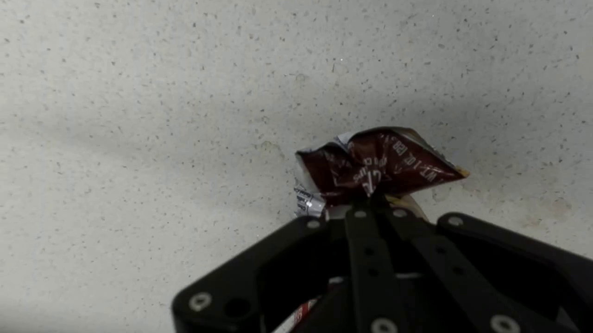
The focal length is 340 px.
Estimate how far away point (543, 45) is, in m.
0.221
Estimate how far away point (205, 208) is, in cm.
29.1
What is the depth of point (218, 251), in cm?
31.1
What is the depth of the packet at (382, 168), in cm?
15.2
